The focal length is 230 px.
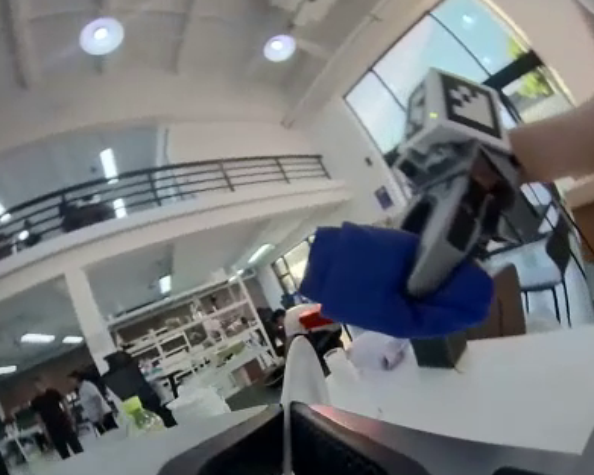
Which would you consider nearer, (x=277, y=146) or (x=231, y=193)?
(x=231, y=193)

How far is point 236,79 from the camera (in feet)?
16.131

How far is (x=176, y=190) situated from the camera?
3563 millimetres

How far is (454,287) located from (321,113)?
5939mm

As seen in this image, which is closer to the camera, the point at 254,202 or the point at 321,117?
the point at 254,202

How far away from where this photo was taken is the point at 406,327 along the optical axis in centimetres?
14.9

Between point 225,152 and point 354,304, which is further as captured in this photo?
point 225,152

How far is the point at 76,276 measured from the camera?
2000 millimetres

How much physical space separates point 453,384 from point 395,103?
17.085 ft

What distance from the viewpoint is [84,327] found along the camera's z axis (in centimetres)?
181.9

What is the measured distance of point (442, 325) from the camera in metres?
0.145

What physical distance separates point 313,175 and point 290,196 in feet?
4.095

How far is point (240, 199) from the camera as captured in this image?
3592mm

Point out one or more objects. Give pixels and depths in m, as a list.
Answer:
- cloth [380,283]: 0.160 m

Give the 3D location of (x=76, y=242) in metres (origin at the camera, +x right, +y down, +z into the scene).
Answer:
(-2.594, -0.088, 2.092)

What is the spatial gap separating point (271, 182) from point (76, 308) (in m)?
3.733

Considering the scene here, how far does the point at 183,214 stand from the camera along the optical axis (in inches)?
118.16

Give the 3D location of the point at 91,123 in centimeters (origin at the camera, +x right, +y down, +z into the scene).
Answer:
(-324.4, -207.2, 292.2)
